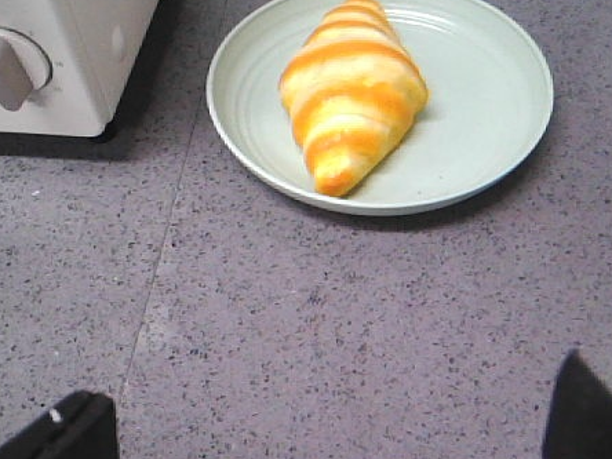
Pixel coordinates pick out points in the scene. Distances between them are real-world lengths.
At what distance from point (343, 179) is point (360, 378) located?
0.105 meters

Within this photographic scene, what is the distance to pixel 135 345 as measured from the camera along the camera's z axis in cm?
32.5

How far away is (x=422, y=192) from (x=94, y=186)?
0.184 meters

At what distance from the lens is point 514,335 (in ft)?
1.049

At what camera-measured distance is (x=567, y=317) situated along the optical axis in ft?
1.066

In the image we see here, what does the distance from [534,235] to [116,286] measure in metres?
0.218

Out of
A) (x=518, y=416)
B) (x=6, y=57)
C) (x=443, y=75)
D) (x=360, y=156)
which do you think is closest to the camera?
(x=518, y=416)

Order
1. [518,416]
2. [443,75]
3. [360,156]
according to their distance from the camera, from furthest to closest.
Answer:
1. [443,75]
2. [360,156]
3. [518,416]

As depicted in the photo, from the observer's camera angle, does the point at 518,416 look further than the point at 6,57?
No

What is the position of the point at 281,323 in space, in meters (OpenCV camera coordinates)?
(-0.012, 0.046, 0.329)

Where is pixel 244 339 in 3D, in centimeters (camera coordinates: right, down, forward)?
(-2.9, 5.3, 32.4)

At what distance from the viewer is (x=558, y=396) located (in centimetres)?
10.8

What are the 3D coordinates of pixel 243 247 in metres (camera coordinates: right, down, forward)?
(-0.033, 0.010, 0.358)

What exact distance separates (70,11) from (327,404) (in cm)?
21.5

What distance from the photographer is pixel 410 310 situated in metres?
0.331

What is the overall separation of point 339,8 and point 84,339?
24.1 centimetres

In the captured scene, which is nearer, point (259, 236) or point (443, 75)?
point (259, 236)

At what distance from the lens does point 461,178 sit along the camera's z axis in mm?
372

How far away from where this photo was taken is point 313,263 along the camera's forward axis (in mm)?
350

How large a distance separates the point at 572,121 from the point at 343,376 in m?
0.215

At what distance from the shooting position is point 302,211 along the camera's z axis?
1.221 feet

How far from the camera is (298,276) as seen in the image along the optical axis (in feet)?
1.135

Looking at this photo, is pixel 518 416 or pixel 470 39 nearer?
pixel 518 416
